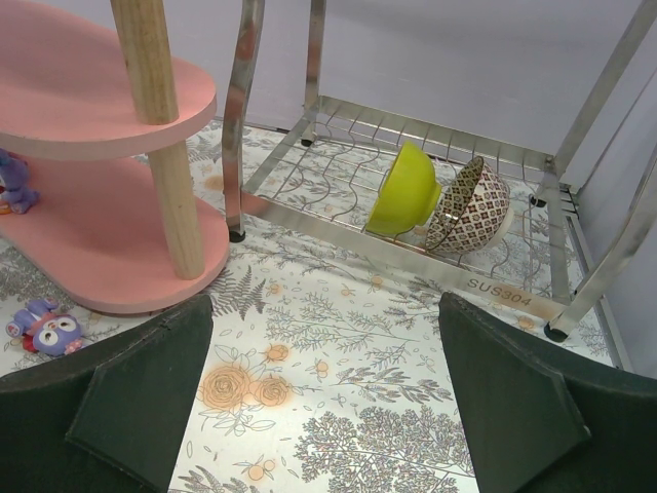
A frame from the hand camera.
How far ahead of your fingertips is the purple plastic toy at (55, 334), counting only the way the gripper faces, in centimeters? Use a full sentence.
Ignoring sideways offset, the purple plastic toy at (55, 334) is ahead of the fingertips along the gripper's axis by 8.3 cm.
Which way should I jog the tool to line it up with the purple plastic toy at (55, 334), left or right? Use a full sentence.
In this image, the purple plastic toy at (55, 334) sits on the gripper's left.
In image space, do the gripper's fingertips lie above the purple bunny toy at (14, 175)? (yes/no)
No.
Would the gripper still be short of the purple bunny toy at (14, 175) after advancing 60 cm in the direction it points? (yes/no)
No
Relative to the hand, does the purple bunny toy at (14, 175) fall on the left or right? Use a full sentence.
To line up with the purple bunny toy at (14, 175), the gripper must shift left.
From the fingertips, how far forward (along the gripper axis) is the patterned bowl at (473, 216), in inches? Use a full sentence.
Counting only the direction the gripper points, the patterned bowl at (473, 216) is ahead of the jaw tips by 8.0 in.
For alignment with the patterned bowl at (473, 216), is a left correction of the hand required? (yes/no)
No
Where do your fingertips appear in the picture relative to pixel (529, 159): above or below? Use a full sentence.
In the picture, the fingertips are below pixel (529, 159).
